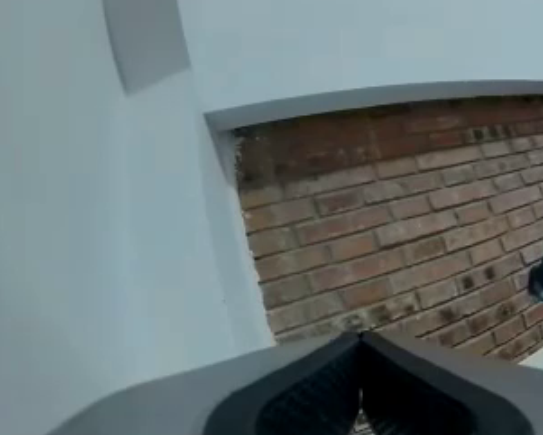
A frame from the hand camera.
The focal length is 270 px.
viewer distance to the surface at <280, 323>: 0.619 m
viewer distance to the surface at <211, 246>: 0.462 m
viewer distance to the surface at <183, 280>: 0.453 m
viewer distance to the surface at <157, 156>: 0.503 m
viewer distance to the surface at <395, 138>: 0.680 m
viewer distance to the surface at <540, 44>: 0.541 m
